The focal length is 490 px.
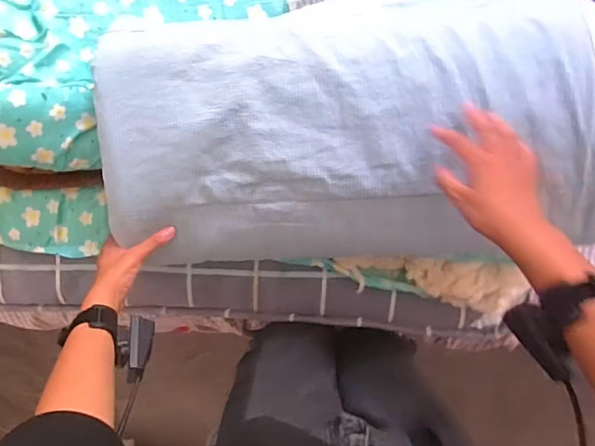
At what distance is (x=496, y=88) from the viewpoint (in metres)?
0.600

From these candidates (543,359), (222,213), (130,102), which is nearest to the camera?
(543,359)

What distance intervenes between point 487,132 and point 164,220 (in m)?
0.390

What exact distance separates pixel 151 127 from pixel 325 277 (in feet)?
1.141

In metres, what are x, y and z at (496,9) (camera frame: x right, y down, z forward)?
(0.234, -0.260, 0.620)

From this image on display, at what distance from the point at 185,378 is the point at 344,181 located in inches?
42.38

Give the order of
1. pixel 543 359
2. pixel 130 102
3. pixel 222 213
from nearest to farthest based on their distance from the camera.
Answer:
pixel 543 359 → pixel 130 102 → pixel 222 213

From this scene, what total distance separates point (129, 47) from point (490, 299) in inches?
23.39

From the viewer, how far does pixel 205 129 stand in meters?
0.574

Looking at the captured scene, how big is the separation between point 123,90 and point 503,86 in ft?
1.462

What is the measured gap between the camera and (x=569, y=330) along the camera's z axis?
17.05 inches

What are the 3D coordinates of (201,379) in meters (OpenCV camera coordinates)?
(-0.298, 0.468, 1.480)

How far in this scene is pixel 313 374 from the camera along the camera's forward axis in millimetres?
663

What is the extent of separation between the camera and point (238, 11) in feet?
2.267

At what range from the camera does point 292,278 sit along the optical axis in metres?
0.757

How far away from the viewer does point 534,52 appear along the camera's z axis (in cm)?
60.6

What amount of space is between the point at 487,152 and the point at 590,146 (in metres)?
0.165

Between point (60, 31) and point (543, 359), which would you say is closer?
point (543, 359)

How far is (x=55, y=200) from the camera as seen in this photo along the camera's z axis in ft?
2.204

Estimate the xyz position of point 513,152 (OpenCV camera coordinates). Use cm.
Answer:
(21.9, -7.6, 54.6)

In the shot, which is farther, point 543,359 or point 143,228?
point 143,228

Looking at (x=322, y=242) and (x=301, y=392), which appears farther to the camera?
(x=322, y=242)

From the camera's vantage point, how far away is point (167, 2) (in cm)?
68.4
